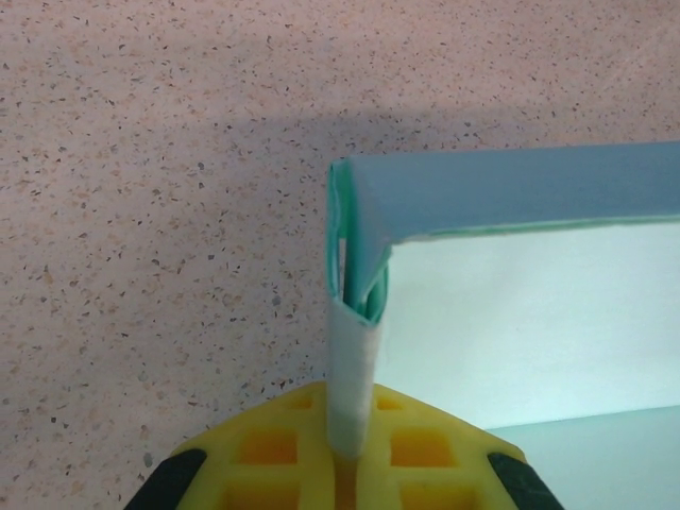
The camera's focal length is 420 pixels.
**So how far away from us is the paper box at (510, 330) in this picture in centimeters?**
11.3 cm

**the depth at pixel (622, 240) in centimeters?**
9.8 cm

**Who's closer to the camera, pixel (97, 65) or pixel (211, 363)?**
pixel (211, 363)

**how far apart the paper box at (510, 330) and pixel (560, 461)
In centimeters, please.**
6.2 cm

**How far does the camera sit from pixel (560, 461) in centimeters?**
13.9 cm

